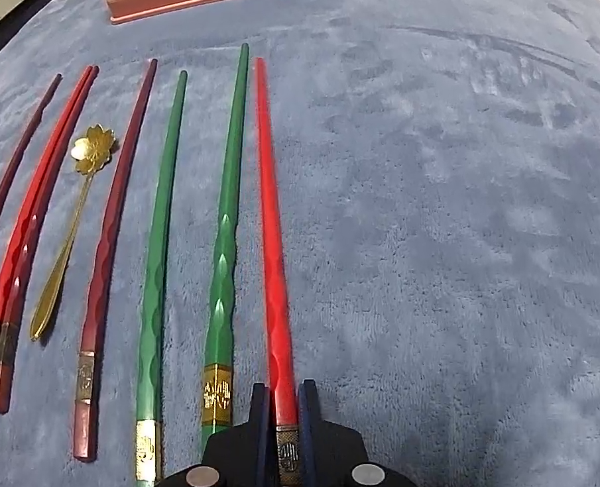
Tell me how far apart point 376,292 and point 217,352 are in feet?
0.189

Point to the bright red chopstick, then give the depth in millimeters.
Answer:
(272,234), 156 millimeters

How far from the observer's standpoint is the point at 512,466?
100 mm

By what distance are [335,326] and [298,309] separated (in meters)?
0.014

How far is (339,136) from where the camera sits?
0.602ft

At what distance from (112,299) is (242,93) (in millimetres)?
127

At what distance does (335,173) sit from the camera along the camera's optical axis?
0.561 ft

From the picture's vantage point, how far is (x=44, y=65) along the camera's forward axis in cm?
29.9

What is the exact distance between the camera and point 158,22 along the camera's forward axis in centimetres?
29.3

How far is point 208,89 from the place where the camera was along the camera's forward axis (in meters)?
0.219

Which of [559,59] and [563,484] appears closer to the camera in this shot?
[563,484]

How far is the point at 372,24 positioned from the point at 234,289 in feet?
0.670

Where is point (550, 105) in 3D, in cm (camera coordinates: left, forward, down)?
(-13.7, 18.7, -8.0)

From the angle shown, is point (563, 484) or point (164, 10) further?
point (164, 10)

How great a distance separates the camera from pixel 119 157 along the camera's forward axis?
19.2cm

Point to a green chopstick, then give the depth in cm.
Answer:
(224, 240), 15.6 cm

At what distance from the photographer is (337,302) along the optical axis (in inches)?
5.45

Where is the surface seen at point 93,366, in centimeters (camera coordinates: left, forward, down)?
(7.5, 13.1, 4.3)

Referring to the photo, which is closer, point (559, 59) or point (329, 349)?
point (329, 349)
